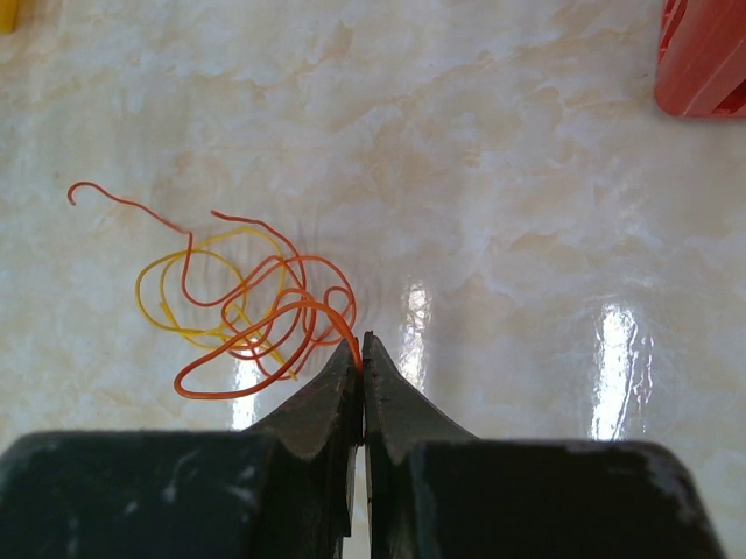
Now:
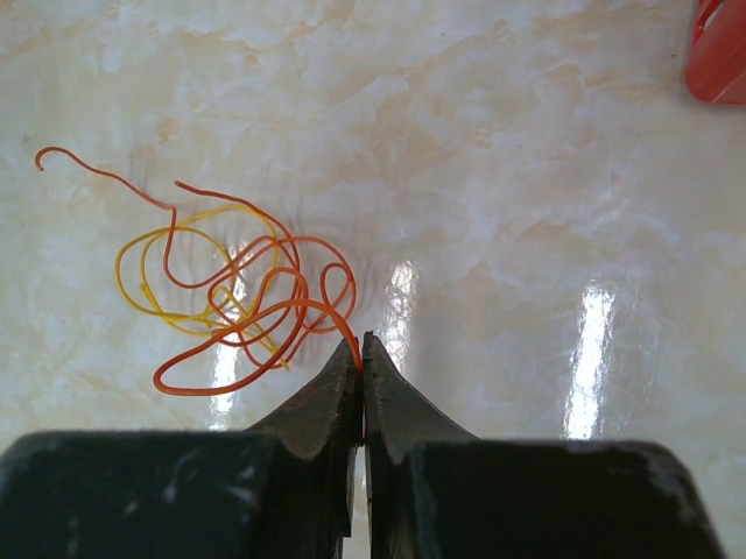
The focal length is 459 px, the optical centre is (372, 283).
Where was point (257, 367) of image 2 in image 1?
[266, 377]
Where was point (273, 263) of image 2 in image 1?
[280, 282]
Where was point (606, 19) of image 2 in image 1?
[581, 45]
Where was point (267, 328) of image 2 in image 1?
[276, 342]
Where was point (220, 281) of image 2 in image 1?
[233, 299]
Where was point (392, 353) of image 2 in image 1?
[396, 359]
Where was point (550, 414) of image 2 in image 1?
[548, 415]
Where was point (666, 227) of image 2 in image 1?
[648, 233]
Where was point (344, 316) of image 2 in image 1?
[348, 323]
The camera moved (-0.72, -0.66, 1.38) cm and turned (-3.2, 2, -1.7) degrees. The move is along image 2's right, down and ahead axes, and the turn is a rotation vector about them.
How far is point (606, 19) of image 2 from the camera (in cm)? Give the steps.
In image 1: (581, 45)
Lens distortion: small
Without the rotation = (581, 45) rotated by (3.2, -2, 1.7) degrees = (575, 22)
Parallax in x = 575 - 606 = -31 px
Pixels from centre = 575 - 372 = 203 px
Depth = (focal length * move right - pixels from centre * move ahead) / parallax = (459 * (-0.72) - 203 * 1.38) / (-31) = (-330.48 - 280.14) / (-31) = -610.62 / (-31) = 19.7 cm
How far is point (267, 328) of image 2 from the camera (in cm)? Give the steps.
In image 1: (276, 342)
Lens distortion: small
Without the rotation = (276, 342) rotated by (3.2, -2, 1.7) degrees = (258, 313)
Parallax in y = 313 - 328 = -15 px
Pixels from centre = 313 - 283 = 30 px
Depth = (focal length * move down - pixels from centre * move ahead) / parallax = (459 * (-0.66) - 30 * 1.38) / (-15) = (-302.94 - 41.4) / (-15) = -344.34 / (-15) = 23.0 cm
